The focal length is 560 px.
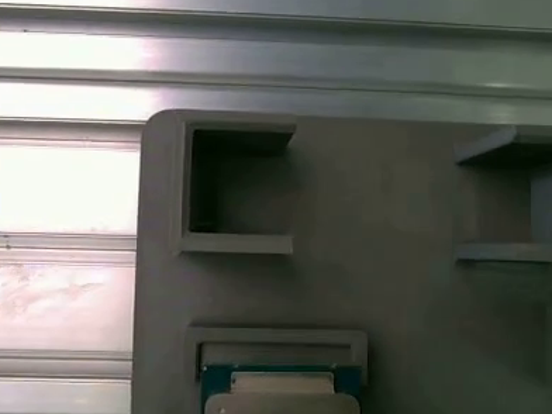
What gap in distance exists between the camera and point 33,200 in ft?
0.619

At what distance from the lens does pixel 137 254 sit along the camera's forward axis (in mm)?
185

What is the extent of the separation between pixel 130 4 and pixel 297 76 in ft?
0.211

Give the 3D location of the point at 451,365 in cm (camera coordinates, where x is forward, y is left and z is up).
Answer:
(19.2, -6.0, -5.4)

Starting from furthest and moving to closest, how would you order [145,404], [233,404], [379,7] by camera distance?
[379,7] > [145,404] > [233,404]

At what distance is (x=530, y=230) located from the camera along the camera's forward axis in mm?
198

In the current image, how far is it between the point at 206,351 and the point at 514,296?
108 mm

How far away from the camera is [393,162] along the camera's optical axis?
195 millimetres

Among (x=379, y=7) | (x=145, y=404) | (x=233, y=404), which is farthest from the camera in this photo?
(x=379, y=7)

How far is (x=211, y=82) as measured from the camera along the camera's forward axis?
19.9cm

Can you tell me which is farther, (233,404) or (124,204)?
(124,204)

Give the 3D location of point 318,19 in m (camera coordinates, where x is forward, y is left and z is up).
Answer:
(0.203, -0.015, 0.067)

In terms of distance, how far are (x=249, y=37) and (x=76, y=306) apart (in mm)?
112

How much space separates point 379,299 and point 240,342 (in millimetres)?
51

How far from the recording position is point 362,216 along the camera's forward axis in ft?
0.631

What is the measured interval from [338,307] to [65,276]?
0.309ft

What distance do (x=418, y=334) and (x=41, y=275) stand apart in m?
0.131

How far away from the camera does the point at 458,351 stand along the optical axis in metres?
0.193

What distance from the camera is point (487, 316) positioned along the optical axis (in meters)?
0.195

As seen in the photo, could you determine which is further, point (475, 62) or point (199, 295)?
point (475, 62)

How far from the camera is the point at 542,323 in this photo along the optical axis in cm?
19.6

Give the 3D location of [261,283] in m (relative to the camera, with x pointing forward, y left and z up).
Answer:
(0.187, 0.005, -0.026)

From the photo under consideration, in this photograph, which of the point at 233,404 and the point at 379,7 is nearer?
the point at 233,404
